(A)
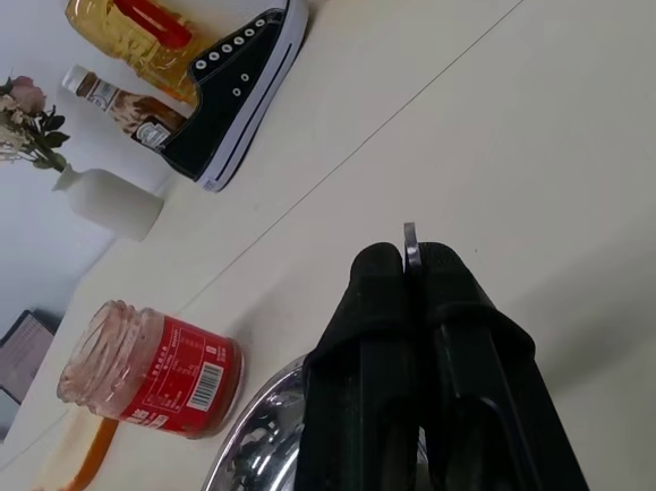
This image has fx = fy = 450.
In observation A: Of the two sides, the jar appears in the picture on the left.
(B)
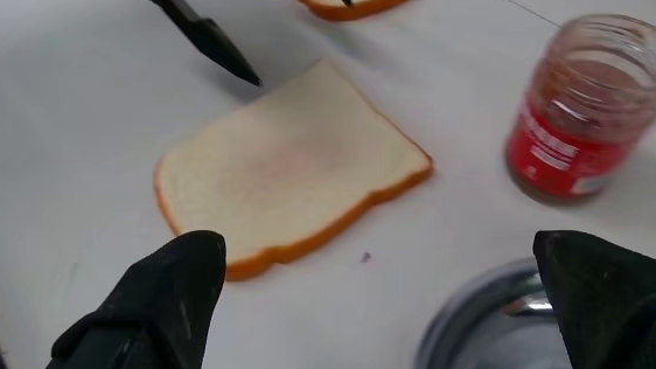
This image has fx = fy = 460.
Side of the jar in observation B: right.
